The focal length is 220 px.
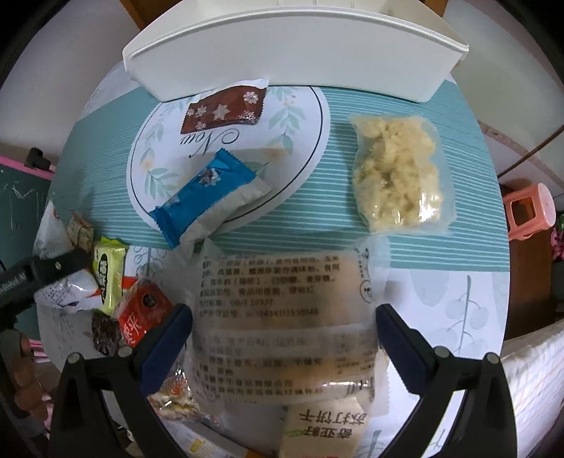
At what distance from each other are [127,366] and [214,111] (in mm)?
184

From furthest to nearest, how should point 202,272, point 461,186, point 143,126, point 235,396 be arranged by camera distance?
point 143,126 → point 461,186 → point 202,272 → point 235,396

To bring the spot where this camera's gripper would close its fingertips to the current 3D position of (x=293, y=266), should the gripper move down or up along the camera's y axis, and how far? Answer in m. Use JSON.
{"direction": "up", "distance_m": 0.026}

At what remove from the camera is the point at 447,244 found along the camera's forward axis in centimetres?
12.4

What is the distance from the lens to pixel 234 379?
7.5cm

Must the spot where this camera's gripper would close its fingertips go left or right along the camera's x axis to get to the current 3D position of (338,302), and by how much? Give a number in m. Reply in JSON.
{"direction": "right", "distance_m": 0.022}

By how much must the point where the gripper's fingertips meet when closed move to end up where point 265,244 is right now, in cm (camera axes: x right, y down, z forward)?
(-1.2, -3.5, 1.0)

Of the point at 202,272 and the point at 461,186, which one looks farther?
the point at 461,186

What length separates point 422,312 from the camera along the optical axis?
0.120m

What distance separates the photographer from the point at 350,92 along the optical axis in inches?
6.03

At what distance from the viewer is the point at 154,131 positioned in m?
0.173

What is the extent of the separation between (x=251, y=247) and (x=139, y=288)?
0.264ft

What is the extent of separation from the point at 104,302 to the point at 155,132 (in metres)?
0.169

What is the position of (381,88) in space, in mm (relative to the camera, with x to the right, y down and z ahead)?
(87, -136, 139)

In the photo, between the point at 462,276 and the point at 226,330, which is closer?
the point at 226,330

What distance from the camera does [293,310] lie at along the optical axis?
85 millimetres

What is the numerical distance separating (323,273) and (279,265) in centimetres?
2.0

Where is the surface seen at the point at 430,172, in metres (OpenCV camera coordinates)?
(0.090, -0.043, 0.104)

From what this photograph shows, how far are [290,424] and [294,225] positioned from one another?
0.138 metres

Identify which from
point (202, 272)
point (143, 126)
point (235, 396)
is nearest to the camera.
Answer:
point (235, 396)

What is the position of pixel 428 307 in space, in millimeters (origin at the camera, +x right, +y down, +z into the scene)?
(101, 45, 119)

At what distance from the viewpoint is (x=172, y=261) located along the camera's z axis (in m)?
0.146

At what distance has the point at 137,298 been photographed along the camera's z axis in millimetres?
109

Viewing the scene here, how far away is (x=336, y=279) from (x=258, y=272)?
34 mm

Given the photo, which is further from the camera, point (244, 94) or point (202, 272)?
point (244, 94)

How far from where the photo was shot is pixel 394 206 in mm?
111

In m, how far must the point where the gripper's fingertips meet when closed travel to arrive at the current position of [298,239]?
0.040
